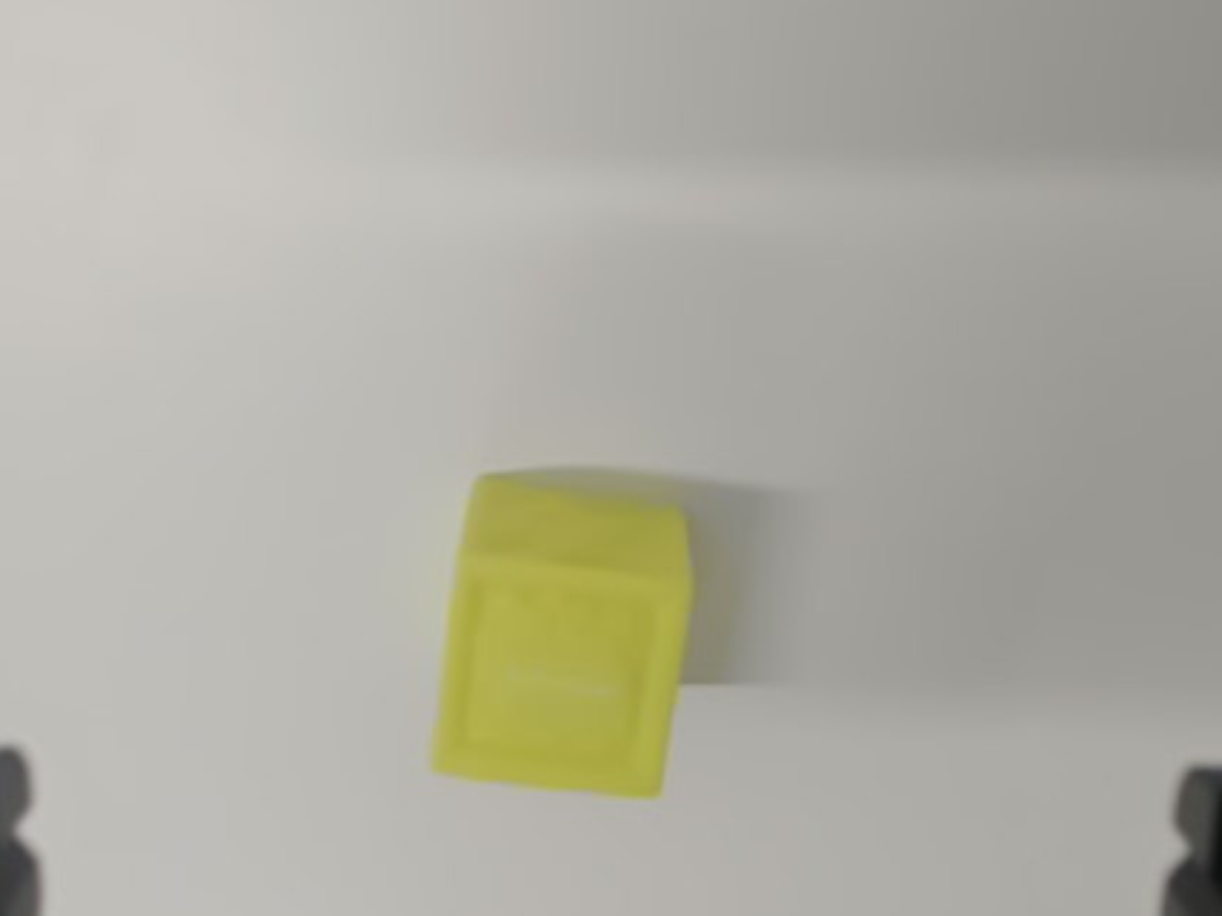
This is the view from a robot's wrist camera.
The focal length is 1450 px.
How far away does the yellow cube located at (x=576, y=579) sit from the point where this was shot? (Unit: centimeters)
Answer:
Roughly 32.2 cm.
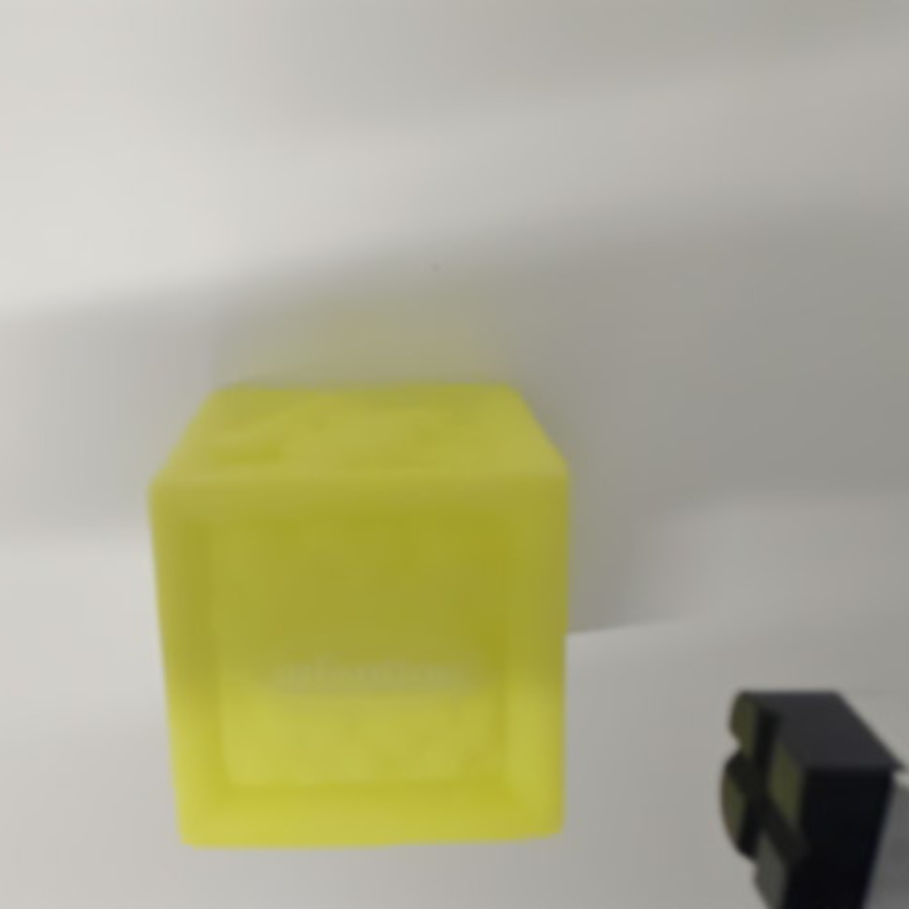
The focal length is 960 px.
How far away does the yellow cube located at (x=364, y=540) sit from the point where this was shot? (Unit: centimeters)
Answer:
Roughly 12.4 cm.
